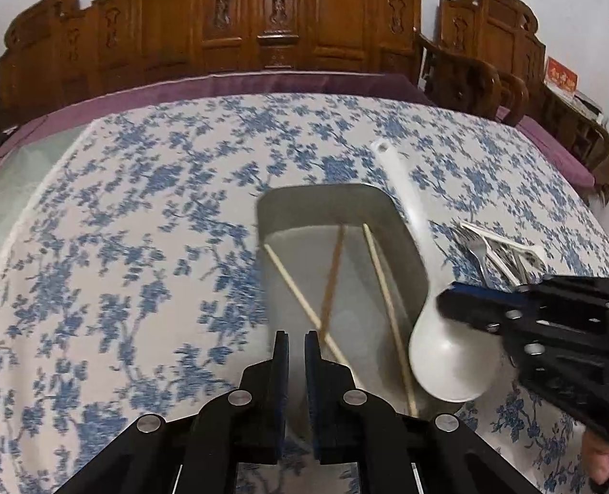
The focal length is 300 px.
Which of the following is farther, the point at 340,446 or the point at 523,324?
the point at 523,324

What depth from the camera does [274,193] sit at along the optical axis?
0.257 meters

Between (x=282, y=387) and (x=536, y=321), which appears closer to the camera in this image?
(x=282, y=387)

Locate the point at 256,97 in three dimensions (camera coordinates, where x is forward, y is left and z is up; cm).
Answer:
(53.1, 9.4, 30.1)

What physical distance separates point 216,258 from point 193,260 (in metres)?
0.023

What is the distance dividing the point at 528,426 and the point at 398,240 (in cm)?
21.8

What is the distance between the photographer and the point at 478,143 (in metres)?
0.496

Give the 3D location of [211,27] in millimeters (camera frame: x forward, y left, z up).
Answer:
(888, 355, 882)

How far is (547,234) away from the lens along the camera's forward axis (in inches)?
13.37

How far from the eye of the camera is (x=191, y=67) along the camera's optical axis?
3.190 feet

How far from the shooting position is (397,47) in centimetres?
99.9

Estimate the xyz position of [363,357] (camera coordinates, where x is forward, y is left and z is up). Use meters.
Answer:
(0.214, -0.046, -0.085)

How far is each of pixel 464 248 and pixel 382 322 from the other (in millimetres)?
147

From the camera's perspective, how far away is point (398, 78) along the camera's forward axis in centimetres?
102.8

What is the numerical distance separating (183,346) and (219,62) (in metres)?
1.152

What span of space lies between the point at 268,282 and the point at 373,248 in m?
0.107

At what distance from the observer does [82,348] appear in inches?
7.70

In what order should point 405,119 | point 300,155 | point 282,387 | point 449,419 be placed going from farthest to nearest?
1. point 405,119
2. point 300,155
3. point 282,387
4. point 449,419

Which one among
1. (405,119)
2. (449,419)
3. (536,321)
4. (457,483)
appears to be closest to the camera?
(457,483)

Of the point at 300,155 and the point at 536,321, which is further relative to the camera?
the point at 300,155

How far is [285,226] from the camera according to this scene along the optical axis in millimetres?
290

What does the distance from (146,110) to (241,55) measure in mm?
683

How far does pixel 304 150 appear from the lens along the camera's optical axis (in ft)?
1.316
